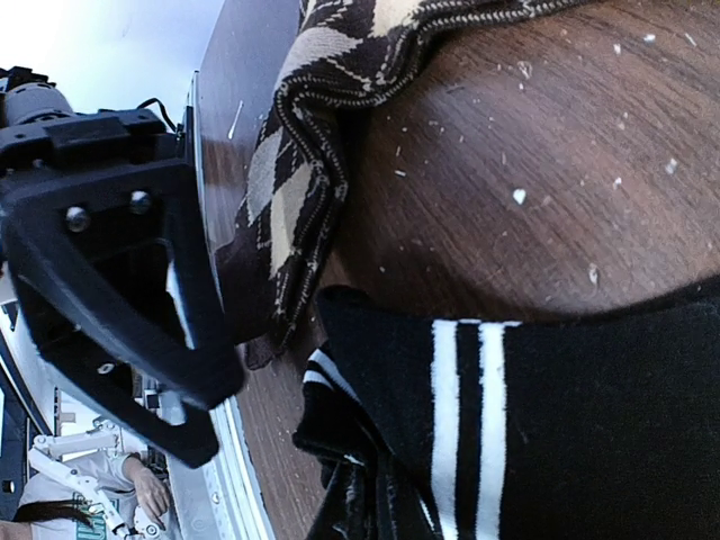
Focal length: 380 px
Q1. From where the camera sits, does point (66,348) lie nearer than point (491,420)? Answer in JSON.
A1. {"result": false}

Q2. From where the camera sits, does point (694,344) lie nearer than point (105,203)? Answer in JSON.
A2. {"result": true}

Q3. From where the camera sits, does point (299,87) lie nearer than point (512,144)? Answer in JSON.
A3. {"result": false}

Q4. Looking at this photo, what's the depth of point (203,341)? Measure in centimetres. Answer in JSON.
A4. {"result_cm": 9.0}

